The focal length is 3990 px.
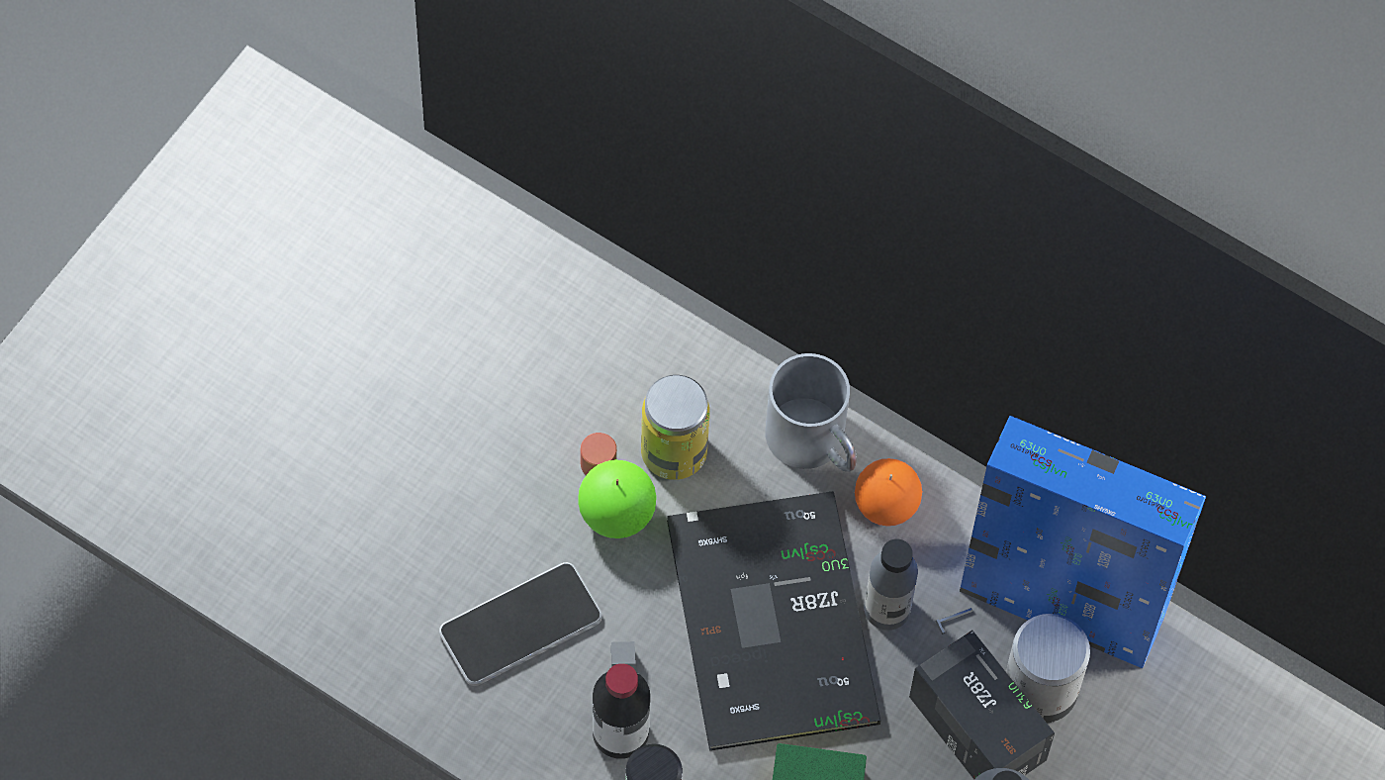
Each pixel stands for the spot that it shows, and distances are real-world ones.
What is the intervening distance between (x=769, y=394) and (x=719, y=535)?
15.0 cm

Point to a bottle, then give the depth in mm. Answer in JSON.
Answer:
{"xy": [891, 586], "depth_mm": 3845}

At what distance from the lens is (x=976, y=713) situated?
3.819 m

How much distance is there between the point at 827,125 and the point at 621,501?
566 mm

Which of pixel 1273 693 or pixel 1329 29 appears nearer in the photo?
pixel 1273 693

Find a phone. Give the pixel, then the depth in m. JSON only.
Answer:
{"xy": [520, 624], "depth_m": 3.922}

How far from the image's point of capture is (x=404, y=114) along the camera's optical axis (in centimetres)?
490.1

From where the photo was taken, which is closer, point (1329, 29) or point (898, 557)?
point (898, 557)

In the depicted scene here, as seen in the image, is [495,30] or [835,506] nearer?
[835,506]

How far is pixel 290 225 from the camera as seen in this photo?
4.116 m

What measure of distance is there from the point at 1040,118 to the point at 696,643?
1238mm

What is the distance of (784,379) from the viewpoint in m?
3.982

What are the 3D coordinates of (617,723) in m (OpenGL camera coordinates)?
(-0.071, -0.316, -3.785)

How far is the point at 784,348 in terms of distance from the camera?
477.5 cm

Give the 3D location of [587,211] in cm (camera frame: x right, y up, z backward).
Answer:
(-12.7, 21.5, -480.2)

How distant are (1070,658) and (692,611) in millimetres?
382

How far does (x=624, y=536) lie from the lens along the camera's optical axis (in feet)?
12.928

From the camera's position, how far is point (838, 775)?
12.559 feet

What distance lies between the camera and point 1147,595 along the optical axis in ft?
12.389
